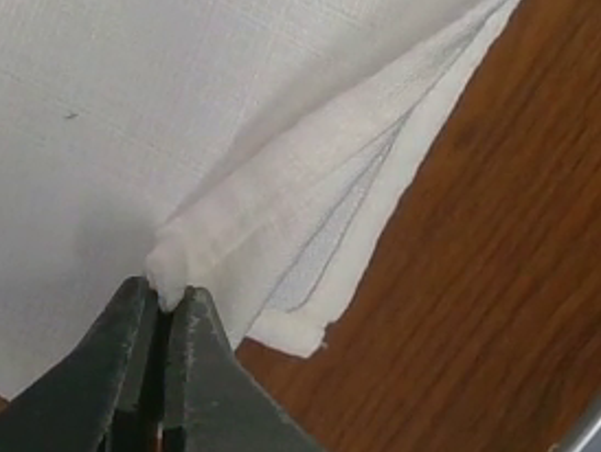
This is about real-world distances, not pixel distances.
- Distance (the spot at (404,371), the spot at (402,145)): 6.3 cm
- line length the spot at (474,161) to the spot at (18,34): 10.2 cm
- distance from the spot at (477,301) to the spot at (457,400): 3.0 cm
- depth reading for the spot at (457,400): 22.8 cm
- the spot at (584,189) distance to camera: 20.7 cm
